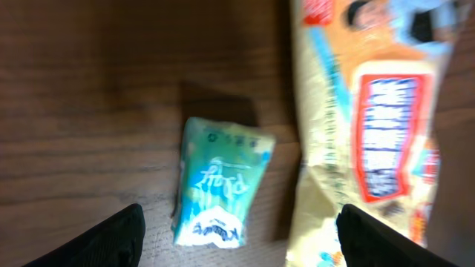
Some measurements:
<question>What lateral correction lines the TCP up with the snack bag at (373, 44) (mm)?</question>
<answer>Right 76 mm</answer>
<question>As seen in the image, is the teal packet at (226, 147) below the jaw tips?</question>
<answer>No</answer>
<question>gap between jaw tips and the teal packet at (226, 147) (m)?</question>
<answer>0.043 m</answer>
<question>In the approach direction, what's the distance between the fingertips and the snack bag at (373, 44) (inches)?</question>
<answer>2.8 in</answer>
